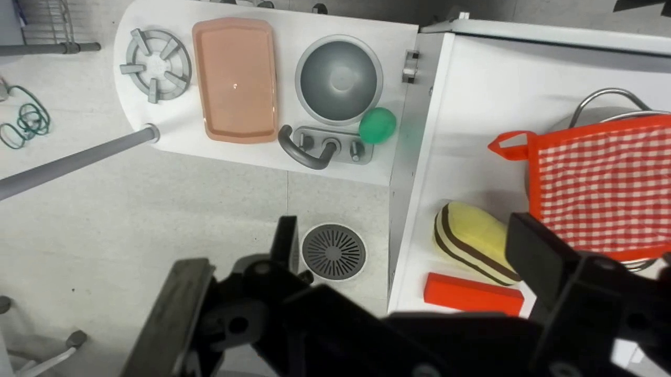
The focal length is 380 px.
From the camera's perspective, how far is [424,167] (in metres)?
0.352

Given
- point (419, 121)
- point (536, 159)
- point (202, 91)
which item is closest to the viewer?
point (536, 159)

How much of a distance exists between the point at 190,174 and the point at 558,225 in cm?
129.2

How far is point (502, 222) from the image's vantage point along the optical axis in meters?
0.365

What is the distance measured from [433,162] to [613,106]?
0.138 metres

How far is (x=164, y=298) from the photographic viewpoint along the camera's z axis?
0.100 metres

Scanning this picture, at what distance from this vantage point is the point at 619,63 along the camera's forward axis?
0.990ft

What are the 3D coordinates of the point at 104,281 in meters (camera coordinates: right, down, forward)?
(-0.991, 0.405, 1.659)

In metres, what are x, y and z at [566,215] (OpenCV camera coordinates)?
(0.179, 0.021, 0.296)

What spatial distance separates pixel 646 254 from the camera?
287mm

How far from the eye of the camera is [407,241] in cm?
38.8

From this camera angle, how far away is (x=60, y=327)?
1827 mm

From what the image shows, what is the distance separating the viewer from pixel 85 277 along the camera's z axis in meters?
1.673

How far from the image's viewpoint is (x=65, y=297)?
1745 millimetres

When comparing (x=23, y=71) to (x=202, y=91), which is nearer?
(x=202, y=91)

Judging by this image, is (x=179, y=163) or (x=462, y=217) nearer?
(x=462, y=217)

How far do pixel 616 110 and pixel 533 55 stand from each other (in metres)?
0.073

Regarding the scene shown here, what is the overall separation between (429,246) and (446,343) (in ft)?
1.019

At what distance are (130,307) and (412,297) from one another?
166.0 centimetres

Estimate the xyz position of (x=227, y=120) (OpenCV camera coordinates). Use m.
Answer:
(-0.211, -0.134, 0.758)

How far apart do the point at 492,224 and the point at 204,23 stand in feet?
2.021

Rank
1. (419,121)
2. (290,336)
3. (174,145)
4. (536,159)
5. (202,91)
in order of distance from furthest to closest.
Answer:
1. (174,145)
2. (202,91)
3. (419,121)
4. (536,159)
5. (290,336)

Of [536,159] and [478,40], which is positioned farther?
[478,40]
